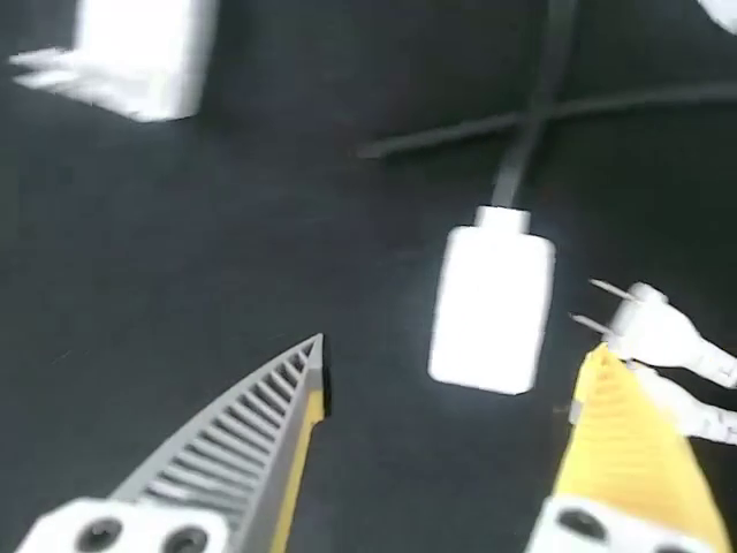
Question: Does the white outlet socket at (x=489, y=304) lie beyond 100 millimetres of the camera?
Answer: Yep.

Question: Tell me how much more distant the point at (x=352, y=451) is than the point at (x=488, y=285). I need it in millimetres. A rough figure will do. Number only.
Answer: 32

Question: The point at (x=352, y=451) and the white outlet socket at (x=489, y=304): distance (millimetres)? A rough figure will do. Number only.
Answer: 75

